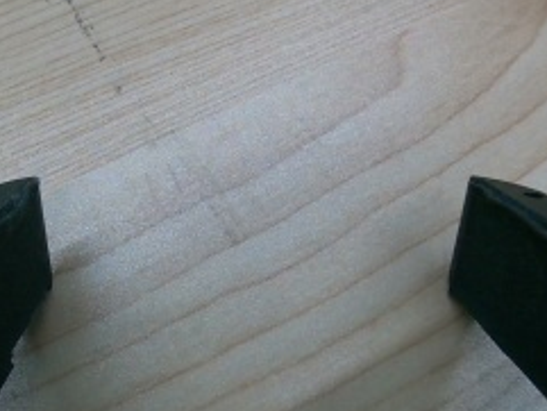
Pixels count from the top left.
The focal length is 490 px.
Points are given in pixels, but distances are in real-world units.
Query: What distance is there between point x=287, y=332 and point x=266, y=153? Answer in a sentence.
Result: The real-world distance between point x=287, y=332 and point x=266, y=153 is approximately 4.1 centimeters.
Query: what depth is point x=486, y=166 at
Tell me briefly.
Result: From the lens, point x=486, y=166 is about 11.8 centimeters away.
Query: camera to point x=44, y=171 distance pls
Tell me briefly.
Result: Point x=44, y=171 is at a depth of 10.5 centimeters.
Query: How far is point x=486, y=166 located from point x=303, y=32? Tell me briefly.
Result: From point x=486, y=166 to point x=303, y=32 it is 5.6 centimeters.
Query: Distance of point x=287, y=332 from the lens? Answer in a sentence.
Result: The estimated depth of point x=287, y=332 from the camera is 9.6 centimeters.
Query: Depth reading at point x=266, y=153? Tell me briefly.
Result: Measured from the camera, point x=266, y=153 is 11.3 centimeters away.
